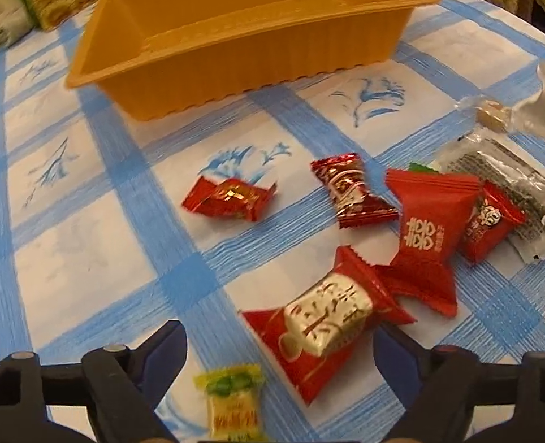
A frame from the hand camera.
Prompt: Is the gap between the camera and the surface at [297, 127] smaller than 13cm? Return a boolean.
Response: False

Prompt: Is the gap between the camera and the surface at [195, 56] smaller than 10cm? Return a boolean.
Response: False

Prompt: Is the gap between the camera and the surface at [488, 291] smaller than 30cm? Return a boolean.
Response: True

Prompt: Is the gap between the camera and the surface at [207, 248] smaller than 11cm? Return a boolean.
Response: False

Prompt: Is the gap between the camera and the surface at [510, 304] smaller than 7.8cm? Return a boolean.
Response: False

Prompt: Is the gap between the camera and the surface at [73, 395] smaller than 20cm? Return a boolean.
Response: True

